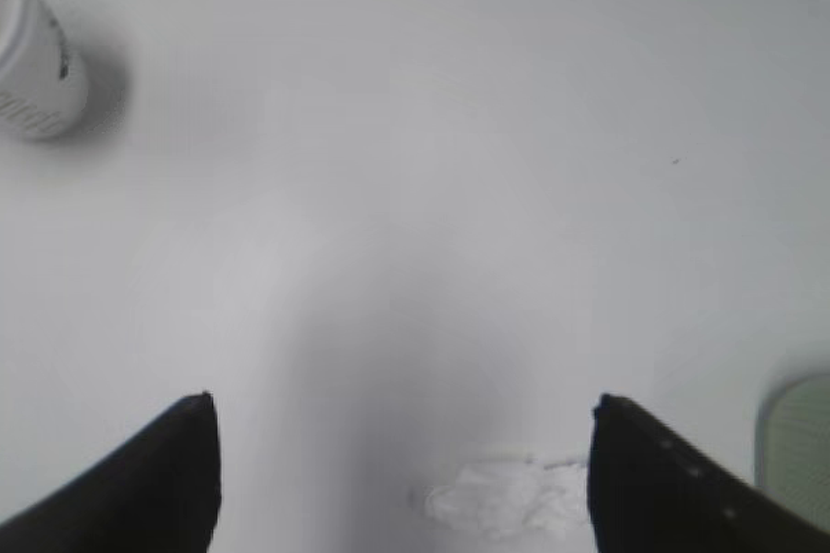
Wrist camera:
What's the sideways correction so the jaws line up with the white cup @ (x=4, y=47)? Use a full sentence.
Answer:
The left/right displacement of the white cup @ (x=4, y=47) relative to the tool tip is 5.8 in to the left.
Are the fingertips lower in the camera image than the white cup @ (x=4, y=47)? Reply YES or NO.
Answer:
YES.
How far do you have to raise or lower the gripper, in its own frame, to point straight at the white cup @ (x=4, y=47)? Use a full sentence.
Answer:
In the gripper's frame, the vertical correction needed to align with the white cup @ (x=4, y=47) is 2.4 in up.
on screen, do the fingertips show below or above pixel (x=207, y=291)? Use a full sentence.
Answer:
The fingertips appear below pixel (x=207, y=291) in the shot.
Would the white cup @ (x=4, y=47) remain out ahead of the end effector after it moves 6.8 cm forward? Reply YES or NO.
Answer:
YES
